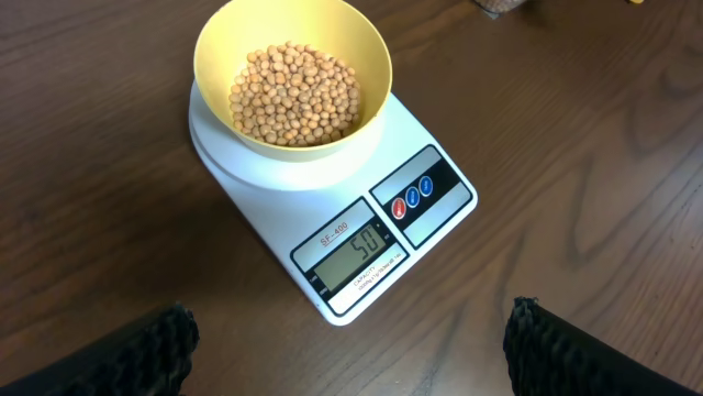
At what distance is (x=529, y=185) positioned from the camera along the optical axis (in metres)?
0.314

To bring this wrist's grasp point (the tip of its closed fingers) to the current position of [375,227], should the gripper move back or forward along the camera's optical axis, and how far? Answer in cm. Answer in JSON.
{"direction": "forward", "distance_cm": 16.4}

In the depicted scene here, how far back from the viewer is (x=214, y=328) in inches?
9.39

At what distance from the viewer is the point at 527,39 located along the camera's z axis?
1.228 ft

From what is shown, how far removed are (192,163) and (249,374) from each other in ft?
0.521

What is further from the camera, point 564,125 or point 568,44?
point 568,44

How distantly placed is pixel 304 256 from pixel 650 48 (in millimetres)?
452

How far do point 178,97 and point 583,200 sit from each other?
0.361 metres

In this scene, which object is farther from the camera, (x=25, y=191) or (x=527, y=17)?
(x=527, y=17)

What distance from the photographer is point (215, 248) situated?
0.838 ft

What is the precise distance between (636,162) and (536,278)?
17.0 centimetres

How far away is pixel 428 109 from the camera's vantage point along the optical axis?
1.064 feet

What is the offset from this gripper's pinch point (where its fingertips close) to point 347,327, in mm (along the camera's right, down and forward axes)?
(-4, 56, 156)

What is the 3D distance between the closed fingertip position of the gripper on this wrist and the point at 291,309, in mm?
166

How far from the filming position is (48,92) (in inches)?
10.86

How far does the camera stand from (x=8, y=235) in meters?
0.238

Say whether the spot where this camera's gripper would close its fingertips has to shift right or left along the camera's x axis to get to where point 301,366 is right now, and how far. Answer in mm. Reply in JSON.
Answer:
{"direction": "left", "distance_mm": 35}

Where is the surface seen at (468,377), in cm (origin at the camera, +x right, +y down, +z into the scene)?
(8.1, 12.7, 25.1)

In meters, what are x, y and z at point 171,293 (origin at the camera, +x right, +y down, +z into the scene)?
(-0.125, 0.064, 0.241)

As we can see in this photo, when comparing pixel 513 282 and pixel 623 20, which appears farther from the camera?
pixel 623 20

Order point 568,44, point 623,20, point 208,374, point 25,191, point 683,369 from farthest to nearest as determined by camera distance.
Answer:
point 623,20
point 568,44
point 683,369
point 25,191
point 208,374

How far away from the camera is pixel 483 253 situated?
0.937 feet

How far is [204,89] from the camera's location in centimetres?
20.9

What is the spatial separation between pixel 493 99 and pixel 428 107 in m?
0.068

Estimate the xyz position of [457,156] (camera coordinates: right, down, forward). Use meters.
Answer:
(0.090, -0.037, 0.312)

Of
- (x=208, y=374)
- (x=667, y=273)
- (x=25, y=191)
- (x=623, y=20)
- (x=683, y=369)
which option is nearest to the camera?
(x=208, y=374)

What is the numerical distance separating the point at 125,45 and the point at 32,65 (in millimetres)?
69
